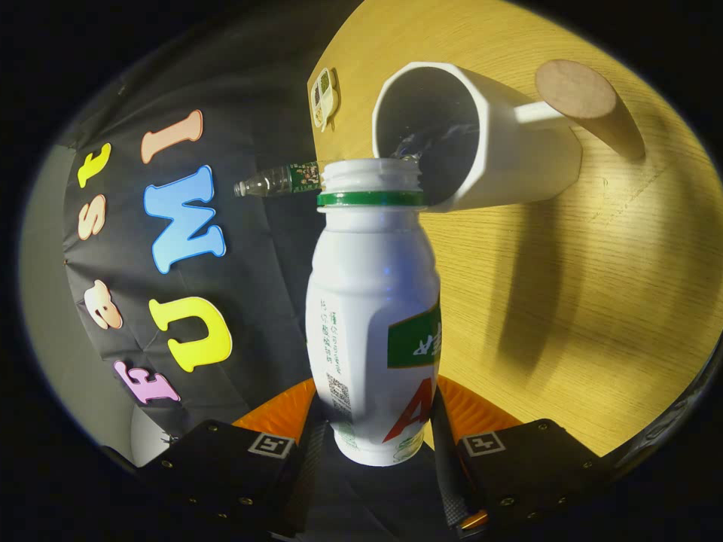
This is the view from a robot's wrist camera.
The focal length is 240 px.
Guess how far point (385, 437) is from the lens.
9.2 centimeters
Guess how far point (407, 294) is from the lens.
7.6 centimeters
Guess how far point (444, 231) is from the lens.
23.7 centimeters
Guess how far point (423, 288) is from the lens.
7.9 centimeters
Guess how far point (322, 127) is from the lens.
45.2 centimeters
Guess how far point (388, 417) is from the lens.
8.7 centimeters
What distance separates point (324, 322) from the camera?
8.3 centimeters
